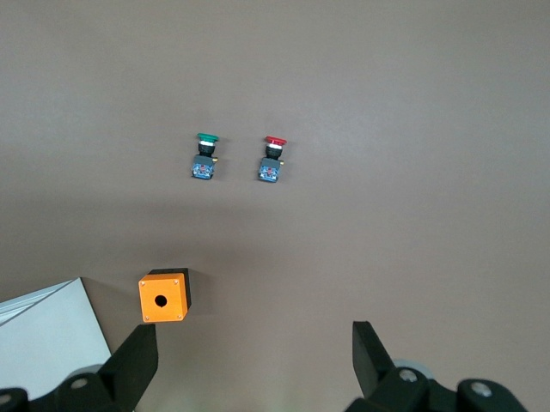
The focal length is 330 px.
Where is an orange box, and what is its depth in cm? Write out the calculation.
Location: (165, 293)
Endpoints: (140, 297), (189, 293)
Span in the image = √((189 − 140)² + (297 − 293)²) = 49 px
True span ≈ 8.4 cm
Distance = focal length × true span ÷ span in the image = 330 × 8.4 ÷ 49 = 56.6 cm
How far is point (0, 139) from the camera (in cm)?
60.4
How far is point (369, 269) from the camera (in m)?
0.642
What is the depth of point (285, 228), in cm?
63.0
